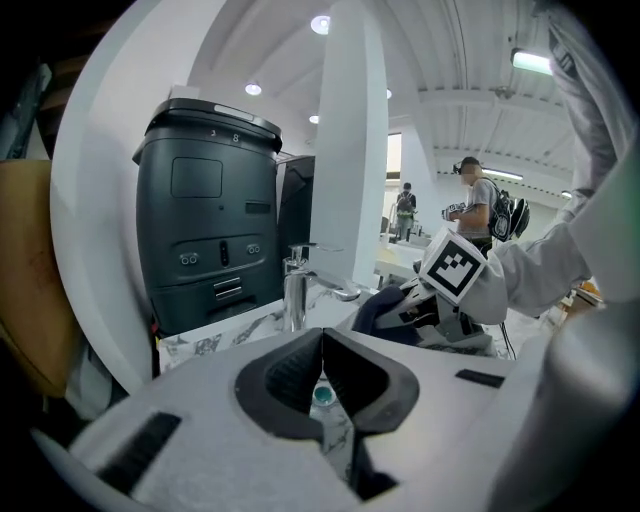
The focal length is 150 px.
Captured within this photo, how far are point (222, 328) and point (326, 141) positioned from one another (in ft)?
2.245

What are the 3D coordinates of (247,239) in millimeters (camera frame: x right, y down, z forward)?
(-272, -62, 527)

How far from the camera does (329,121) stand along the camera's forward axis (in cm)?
49.1

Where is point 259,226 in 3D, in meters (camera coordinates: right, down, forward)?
(-0.238, -0.116, 0.557)

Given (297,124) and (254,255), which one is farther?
(297,124)

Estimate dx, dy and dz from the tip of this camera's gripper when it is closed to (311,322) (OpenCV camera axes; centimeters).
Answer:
(-2.8, 9.0, 19.8)

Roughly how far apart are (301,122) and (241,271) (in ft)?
22.657

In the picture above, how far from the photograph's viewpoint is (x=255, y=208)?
0.527 m

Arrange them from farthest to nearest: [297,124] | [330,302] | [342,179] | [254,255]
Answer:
[297,124] > [254,255] > [342,179] > [330,302]

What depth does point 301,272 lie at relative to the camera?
0.222 meters

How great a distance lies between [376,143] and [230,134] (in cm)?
51.2

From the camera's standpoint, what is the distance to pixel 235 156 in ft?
1.366

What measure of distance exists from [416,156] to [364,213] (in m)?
5.298

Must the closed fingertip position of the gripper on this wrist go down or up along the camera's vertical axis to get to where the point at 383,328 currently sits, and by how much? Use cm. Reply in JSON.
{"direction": "down", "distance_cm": 6.6}

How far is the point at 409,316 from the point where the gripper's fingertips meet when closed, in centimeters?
15.4

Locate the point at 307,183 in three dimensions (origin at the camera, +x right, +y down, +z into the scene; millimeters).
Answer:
(-72, -400, 780)

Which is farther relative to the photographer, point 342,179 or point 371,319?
point 342,179

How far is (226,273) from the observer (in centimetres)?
48.3

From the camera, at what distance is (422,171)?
3.806 m

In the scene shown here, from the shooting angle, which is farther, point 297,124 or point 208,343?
point 297,124

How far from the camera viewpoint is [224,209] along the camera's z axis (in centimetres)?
43.6

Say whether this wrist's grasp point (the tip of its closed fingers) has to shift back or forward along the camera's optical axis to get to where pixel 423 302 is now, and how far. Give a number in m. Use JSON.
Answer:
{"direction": "forward", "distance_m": 0.071}

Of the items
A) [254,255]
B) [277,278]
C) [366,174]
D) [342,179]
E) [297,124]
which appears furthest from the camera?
[297,124]

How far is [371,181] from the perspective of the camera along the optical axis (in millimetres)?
482

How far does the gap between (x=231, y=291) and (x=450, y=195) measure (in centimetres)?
551.1

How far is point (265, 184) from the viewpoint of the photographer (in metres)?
0.541

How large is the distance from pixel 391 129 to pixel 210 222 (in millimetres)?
6193
